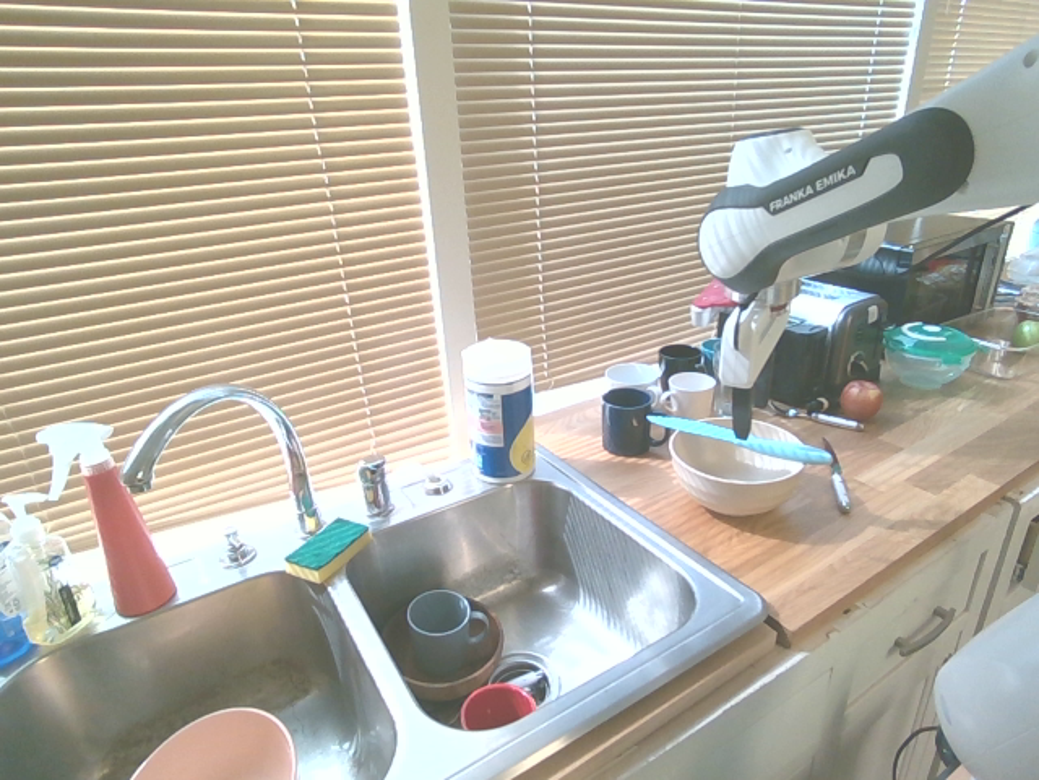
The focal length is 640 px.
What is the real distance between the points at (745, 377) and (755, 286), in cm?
14.1
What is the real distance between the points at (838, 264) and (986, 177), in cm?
19.9
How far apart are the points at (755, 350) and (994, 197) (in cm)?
29.9
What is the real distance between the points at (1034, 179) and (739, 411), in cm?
40.9
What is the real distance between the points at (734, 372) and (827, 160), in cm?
26.8
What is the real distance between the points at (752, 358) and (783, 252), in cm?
17.7
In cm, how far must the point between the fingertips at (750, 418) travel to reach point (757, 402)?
4.0
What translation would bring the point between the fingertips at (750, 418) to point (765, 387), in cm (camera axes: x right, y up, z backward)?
2.4, 4.0, -1.3
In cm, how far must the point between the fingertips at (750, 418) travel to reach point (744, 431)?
5.0
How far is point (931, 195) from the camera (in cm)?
43.0
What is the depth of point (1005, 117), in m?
0.395
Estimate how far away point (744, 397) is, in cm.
75.8
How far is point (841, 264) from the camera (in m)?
0.612
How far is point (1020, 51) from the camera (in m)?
0.398
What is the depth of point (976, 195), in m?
0.423
